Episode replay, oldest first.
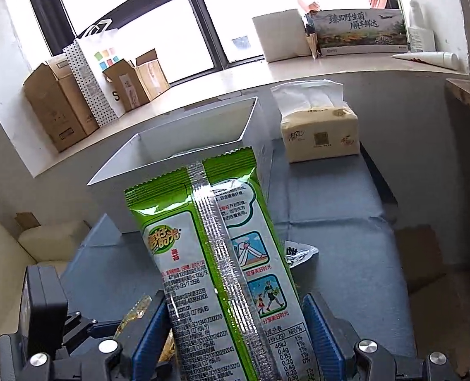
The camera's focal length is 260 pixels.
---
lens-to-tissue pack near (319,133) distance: 411 millimeters
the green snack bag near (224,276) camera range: 108 millimeters
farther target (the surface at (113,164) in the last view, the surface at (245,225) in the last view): the surface at (113,164) in the last view
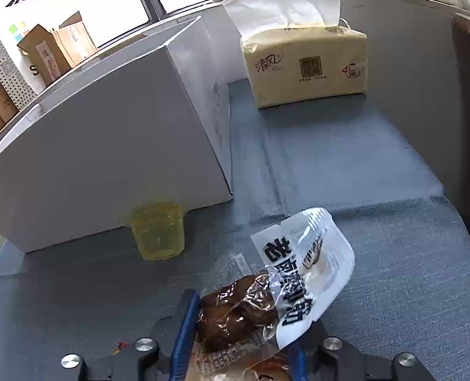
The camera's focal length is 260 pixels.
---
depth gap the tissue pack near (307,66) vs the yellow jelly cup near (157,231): 77 millimeters
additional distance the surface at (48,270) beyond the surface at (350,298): 83 millimeters
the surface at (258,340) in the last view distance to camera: 90 millimeters
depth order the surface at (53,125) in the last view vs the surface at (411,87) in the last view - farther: the surface at (411,87) in the last view
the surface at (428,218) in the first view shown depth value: 593 millimeters
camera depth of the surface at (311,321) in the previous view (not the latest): 95 millimeters
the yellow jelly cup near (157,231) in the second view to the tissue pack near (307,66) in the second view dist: 218 millimeters
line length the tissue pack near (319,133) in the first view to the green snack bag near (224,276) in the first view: 364 millimeters
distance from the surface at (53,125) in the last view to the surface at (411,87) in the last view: 511 millimeters
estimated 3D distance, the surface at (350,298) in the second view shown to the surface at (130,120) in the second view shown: 159 millimeters
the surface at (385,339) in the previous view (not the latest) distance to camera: 171 millimeters
